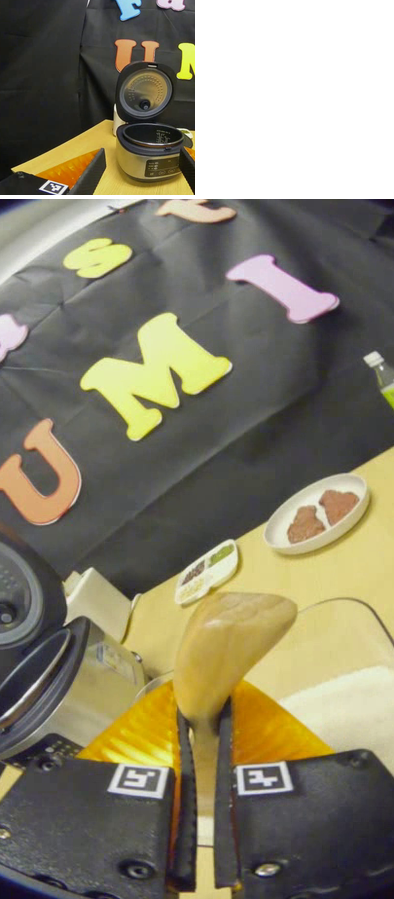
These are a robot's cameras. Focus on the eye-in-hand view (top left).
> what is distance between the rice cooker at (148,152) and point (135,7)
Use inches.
43.0 inches
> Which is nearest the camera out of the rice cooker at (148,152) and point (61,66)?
The rice cooker at (148,152)
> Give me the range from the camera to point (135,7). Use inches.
37.0 inches
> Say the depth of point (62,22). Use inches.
36.5 inches
